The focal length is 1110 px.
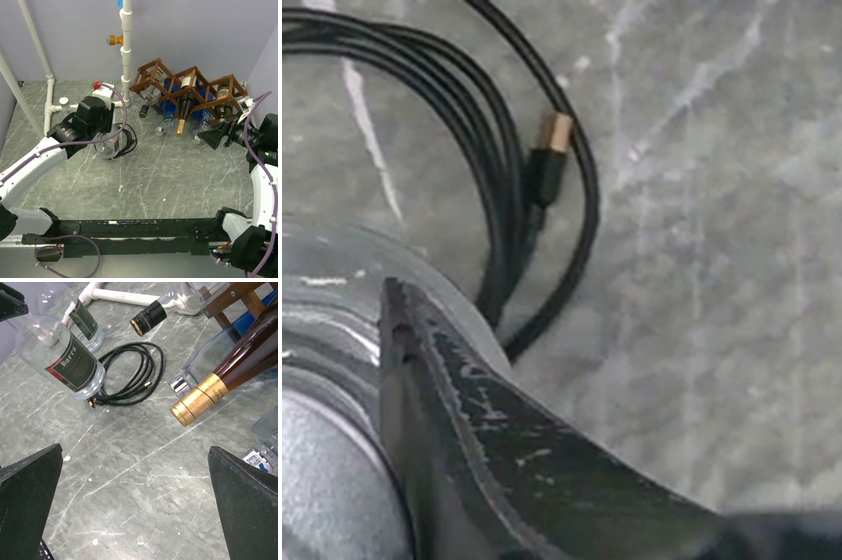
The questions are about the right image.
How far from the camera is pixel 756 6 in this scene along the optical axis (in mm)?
410

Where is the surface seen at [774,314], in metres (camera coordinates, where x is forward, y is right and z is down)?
(0.400, 0.068, 0.011)

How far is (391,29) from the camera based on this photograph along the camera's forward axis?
0.38 meters

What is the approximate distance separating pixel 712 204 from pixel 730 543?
1.186 feet

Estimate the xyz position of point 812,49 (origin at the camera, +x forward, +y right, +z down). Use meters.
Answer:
(0.412, 0.085, -0.082)

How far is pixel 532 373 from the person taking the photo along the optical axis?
382 mm

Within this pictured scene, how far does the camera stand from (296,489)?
0.10 m

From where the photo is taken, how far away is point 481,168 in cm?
36.3

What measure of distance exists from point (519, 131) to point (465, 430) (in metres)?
0.30

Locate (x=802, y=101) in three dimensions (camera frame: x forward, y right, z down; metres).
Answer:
(0.409, 0.081, -0.063)

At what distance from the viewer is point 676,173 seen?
399 millimetres

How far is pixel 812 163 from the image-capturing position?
40.8 cm

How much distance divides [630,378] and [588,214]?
0.185ft

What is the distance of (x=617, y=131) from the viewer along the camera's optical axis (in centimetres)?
39.6

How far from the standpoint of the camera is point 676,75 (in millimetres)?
402
